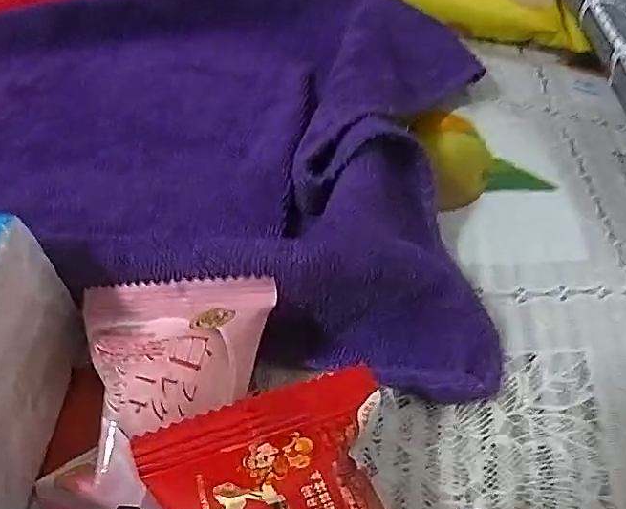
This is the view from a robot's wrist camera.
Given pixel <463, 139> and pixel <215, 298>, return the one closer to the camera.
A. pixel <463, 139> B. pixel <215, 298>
B
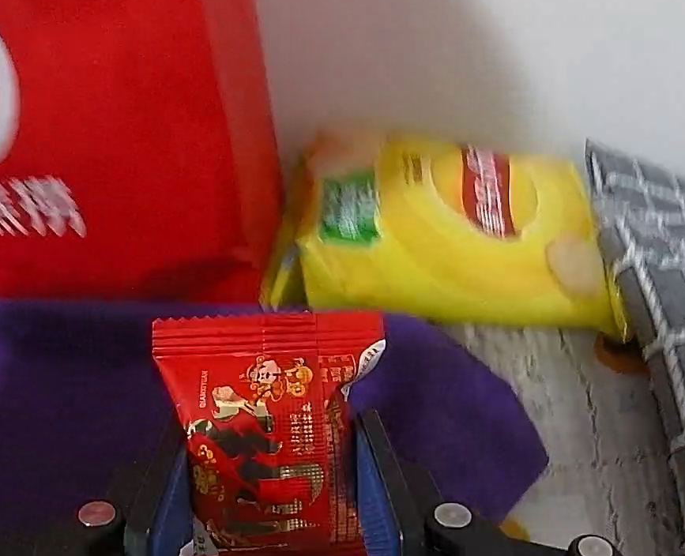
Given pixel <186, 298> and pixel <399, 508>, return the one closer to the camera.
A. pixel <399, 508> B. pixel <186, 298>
A
